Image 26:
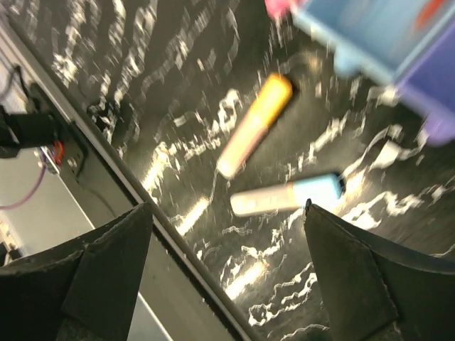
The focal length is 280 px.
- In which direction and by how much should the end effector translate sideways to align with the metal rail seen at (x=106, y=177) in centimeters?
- 20 centimeters to the left
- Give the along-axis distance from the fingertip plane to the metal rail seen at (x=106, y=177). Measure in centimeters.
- about 20 centimeters
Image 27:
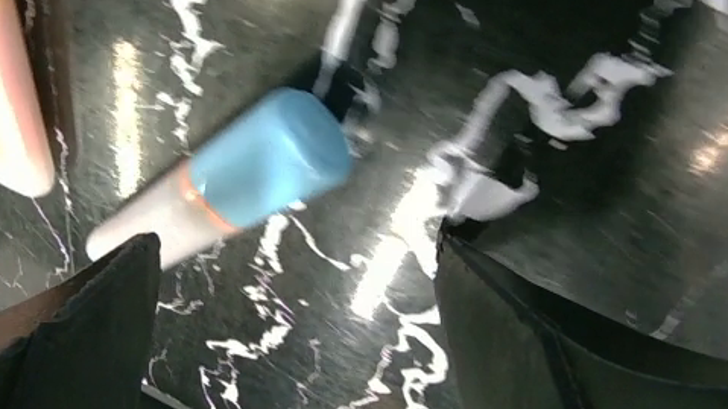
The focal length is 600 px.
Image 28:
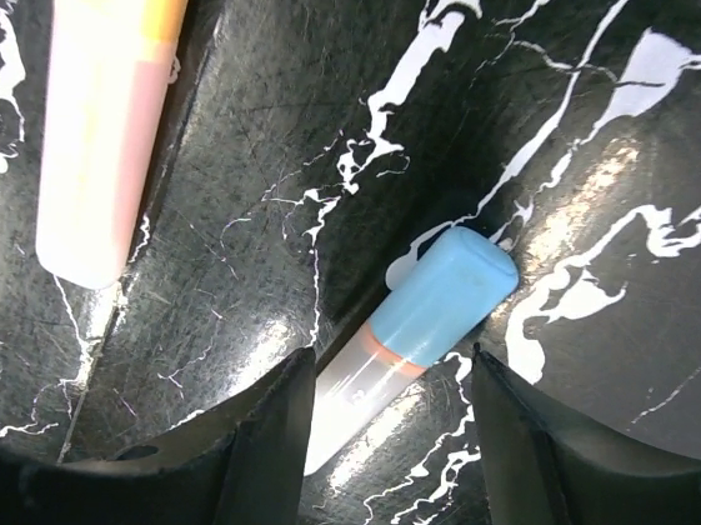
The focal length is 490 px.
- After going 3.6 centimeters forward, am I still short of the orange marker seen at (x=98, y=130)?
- nope
